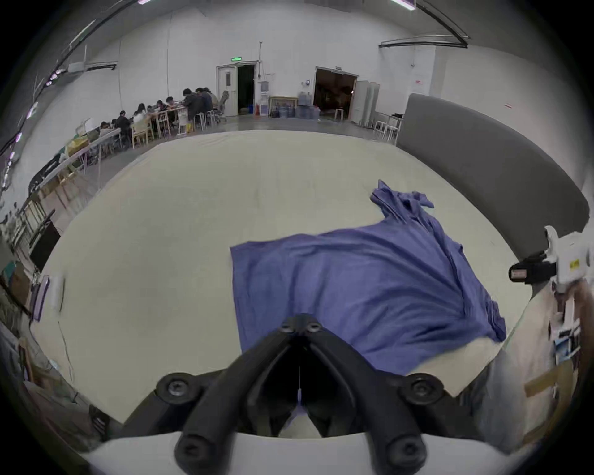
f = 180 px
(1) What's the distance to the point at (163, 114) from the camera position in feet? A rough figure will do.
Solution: 10 feet
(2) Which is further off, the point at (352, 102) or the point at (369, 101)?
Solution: The point at (352, 102)
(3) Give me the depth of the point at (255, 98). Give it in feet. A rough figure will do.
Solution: 16 feet
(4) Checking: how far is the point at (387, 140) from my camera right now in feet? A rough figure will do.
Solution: 14 feet
